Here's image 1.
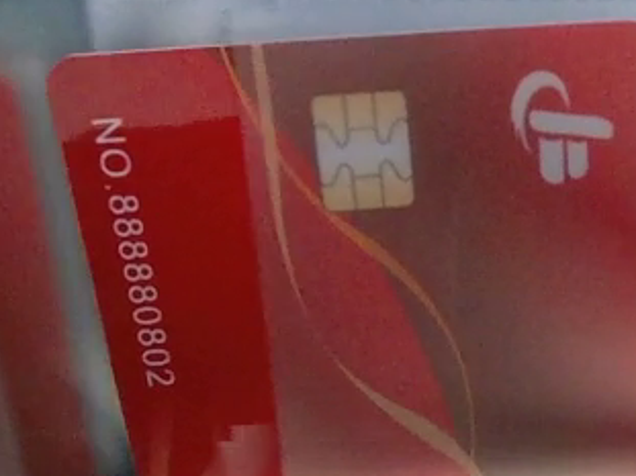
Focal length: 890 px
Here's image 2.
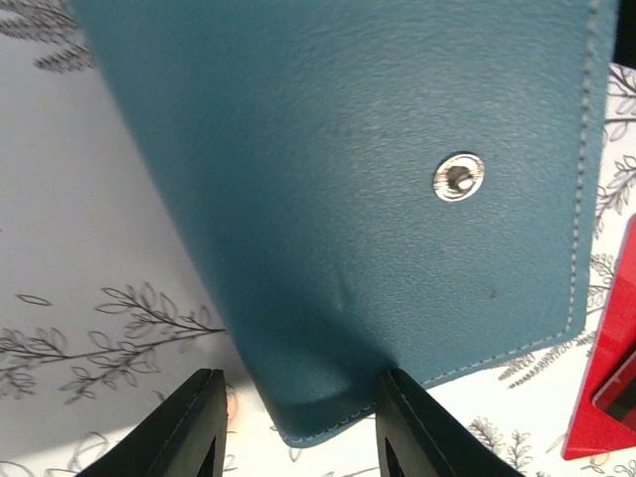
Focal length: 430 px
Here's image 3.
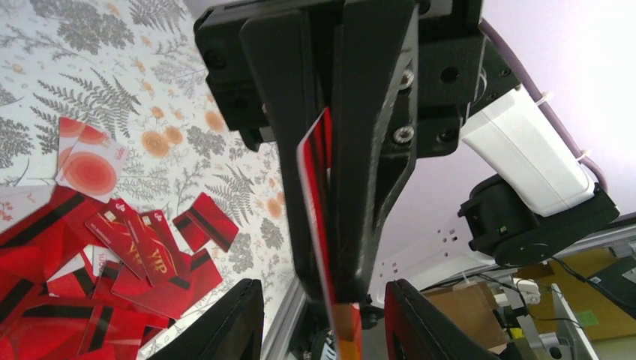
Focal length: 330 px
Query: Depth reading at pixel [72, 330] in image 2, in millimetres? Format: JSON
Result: {"answer_mm": 84}
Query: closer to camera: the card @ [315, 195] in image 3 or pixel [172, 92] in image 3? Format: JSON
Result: {"answer": "card @ [315, 195] in image 3"}
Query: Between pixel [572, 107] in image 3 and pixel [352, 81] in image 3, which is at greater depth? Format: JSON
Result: {"answer": "pixel [572, 107] in image 3"}
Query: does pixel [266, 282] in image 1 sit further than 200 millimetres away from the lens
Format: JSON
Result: {"answer": false}
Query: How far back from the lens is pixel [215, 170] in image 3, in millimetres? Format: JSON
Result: {"answer_mm": 535}
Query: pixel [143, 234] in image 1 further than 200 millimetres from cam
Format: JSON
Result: {"answer": false}
